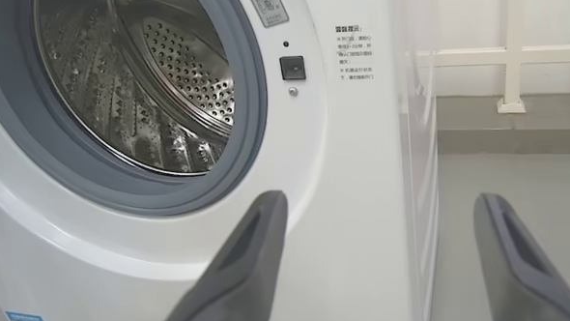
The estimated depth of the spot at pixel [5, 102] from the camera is 547 millimeters.
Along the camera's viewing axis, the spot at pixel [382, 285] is 481 millimeters out.
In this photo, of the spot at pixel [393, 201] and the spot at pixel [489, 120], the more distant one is the spot at pixel [489, 120].
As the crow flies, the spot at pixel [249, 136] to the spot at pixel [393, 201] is 149 millimeters.
